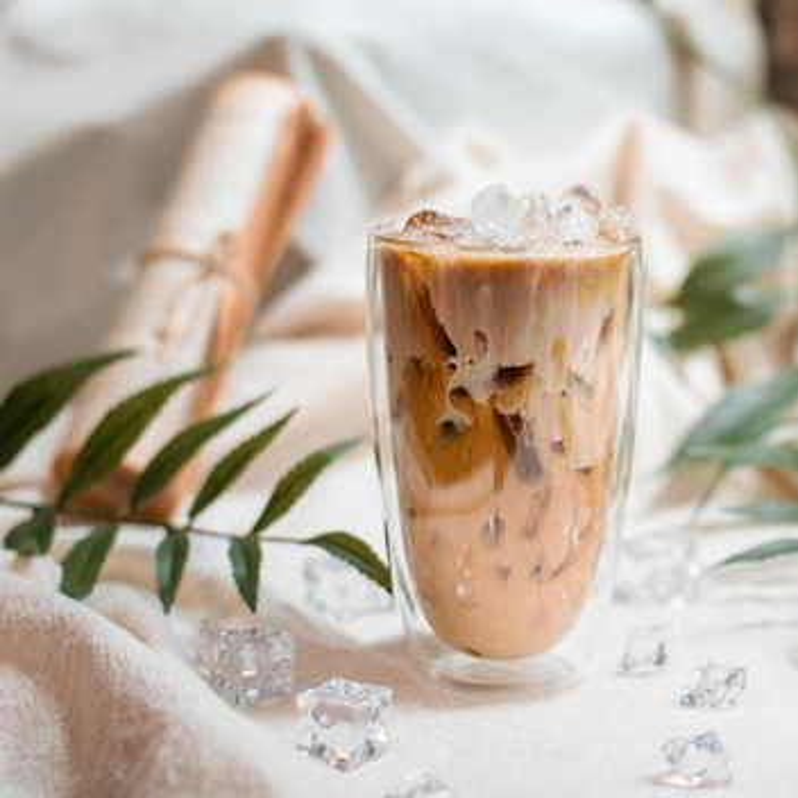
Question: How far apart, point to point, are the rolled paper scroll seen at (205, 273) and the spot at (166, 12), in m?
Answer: 0.213 meters

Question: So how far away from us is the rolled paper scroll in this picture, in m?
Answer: 0.936 meters

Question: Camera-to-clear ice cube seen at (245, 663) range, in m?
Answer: 0.708 meters

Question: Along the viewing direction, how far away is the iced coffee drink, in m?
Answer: 0.710 meters

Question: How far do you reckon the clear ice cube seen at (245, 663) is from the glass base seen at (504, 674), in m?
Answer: 0.076 meters

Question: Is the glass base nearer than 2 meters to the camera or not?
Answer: Yes

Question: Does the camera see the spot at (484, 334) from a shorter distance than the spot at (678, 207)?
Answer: Yes

